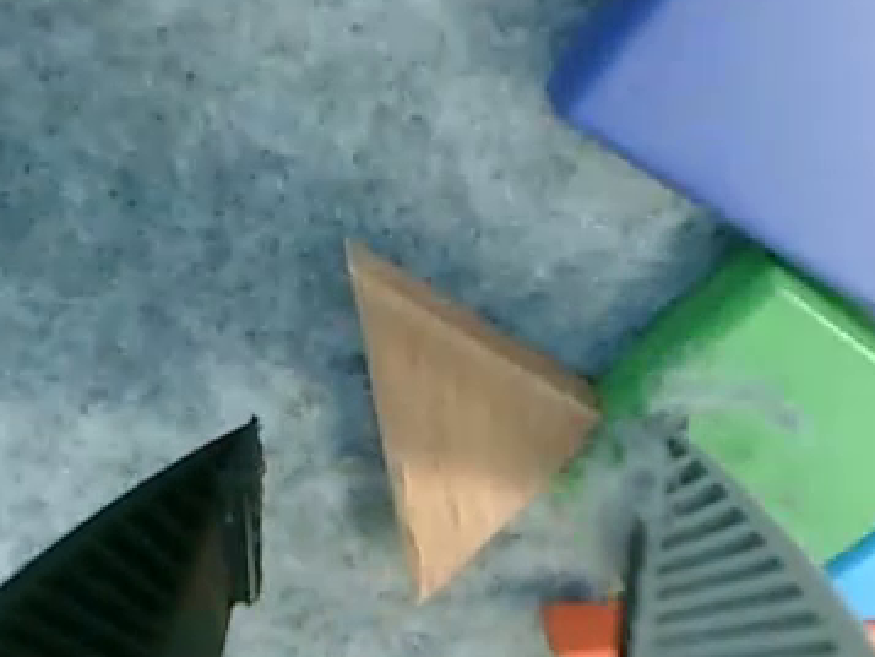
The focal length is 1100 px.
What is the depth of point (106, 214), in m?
0.12
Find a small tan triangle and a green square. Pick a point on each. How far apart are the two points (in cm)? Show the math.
Small tan triangle: pixel (466, 420), depth ≈ 11.8 cm
Green square: pixel (797, 408), depth ≈ 11.7 cm
Offset in the image plane ≈ 3.4 cm
Depth offset = 11.8 - 11.7 = 0.1 cm
Total distance = √(offset in the image plane² + depth offset²) = √(3.4² + 0.1²) = 3.4 cm
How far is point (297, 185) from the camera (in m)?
0.11
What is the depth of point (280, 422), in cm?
13.0
